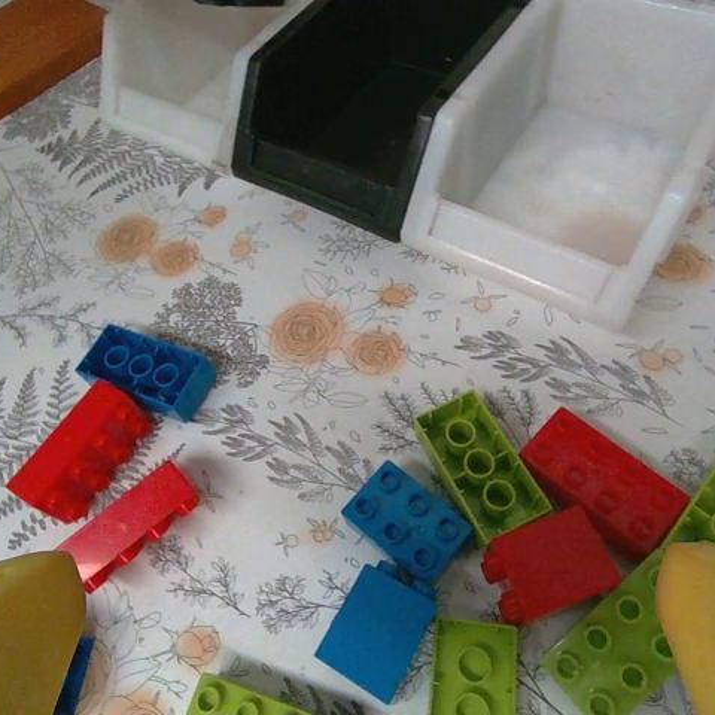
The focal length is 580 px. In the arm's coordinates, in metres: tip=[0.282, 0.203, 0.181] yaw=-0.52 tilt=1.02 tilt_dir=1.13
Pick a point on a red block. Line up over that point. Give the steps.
Red block: at (632, 505)
Where the gripper would land: (413, 662)
Gap right in the picture ≈ 0.093 m
Gap up in the picture ≈ 0.057 m
Picture right, in the arm's axes = (cos(yaw), sin(yaw)) = (cos(-0.52), sin(-0.52)) = (0.868, -0.497)
Picture up, in the arm's axes = (-sin(yaw), cos(yaw)) = (0.497, 0.868)
Move = gap right × picture right + gap up × picture up = 0.093 × (0.868, -0.497) + 0.057 × (0.497, 0.868) = (0.109, 0.003) m
New position = tip + move = (0.282, 0.203) + (0.109, 0.003) = (0.391, 0.206) m
Distance to move = √(0.109² + 0.003²) = 0.109 m
Lined up to begin with (within 0.02 m)? 0.109 ≥ 0.02, so no
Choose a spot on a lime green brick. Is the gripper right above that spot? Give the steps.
Lime green brick: at (475, 651)
Where the gripper would land: (413, 662)
Gap right in the picture ≈ 0.023 m
Gap up in the picture ≈ 0.005 m
Picture right, in the arm's axes = (cos(yaw), sin(yaw)) = (cos(-0.52), sin(-0.52)) = (0.868, -0.497)
Picture up, in the arm's axes = (-sin(yaw), cos(yaw)) = (0.497, 0.868)
Move = gap right × picture right + gap up × picture up = 0.023 × (0.868, -0.497) + 0.005 × (0.497, 0.868) = (0.022, -0.007) m
New position = tip + move = (0.282, 0.203) + (0.022, -0.007) = (0.304, 0.196) m
Distance to move = √(0.022² + (-0.007)²) = 0.023 m
Lined up (within 0.02 m)? 0.023 ≥ 0.02, so no
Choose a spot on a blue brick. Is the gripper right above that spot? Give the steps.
Blue brick: at (420, 532)
Where the gripper would land: (413, 662)
Gap right in the picture ≈ 0.005 m
Gap up in the picture ≈ 0.049 m
Picture right, in the arm's axes = (cos(yaw), sin(yaw)) = (cos(-0.52), sin(-0.52)) = (0.868, -0.497)
Picture up, in the arm's axes = (-sin(yaw), cos(yaw)) = (0.497, 0.868)
Move = gap right × picture right + gap up × picture up = 0.005 × (0.868, -0.497) + 0.049 × (0.497, 0.868) = (0.029, 0.040) m
New position = tip + move = (0.282, 0.203) + (0.029, 0.040) = (0.311, 0.243) m
Distance to move = √(0.029² + 0.040²) = 0.049 m
Lined up (within 0.02 m)? 0.049 ≥ 0.02, so no
